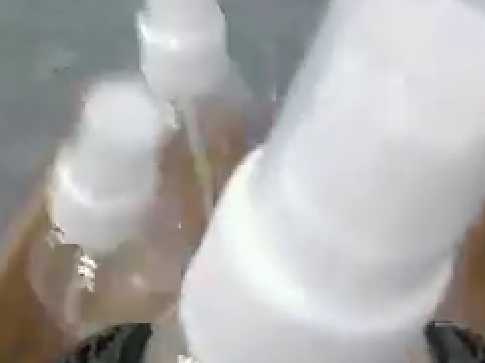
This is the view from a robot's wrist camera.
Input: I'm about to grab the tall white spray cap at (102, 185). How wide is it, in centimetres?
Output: Around 2.4cm, I'd say.
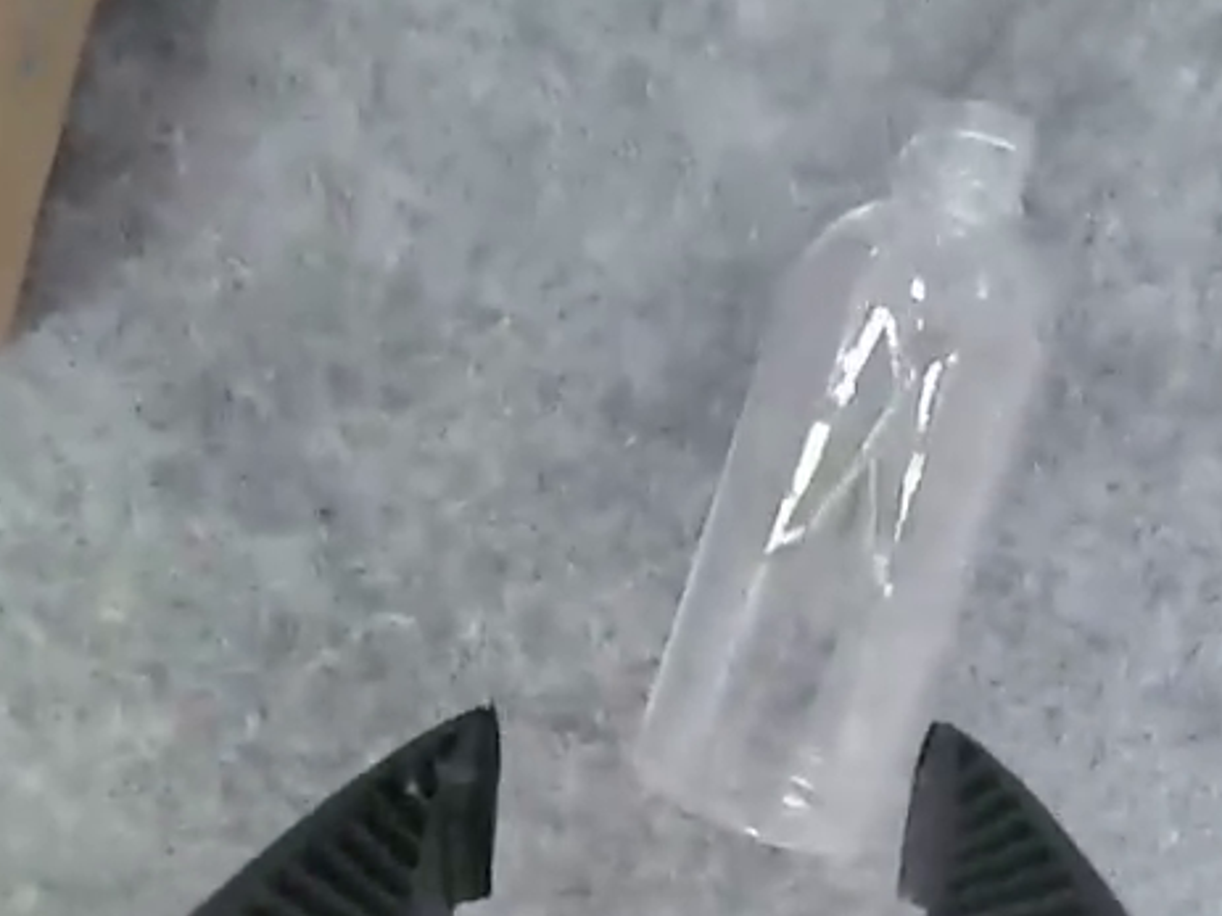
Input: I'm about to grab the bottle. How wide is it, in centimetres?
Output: Around 5.0cm, I'd say.
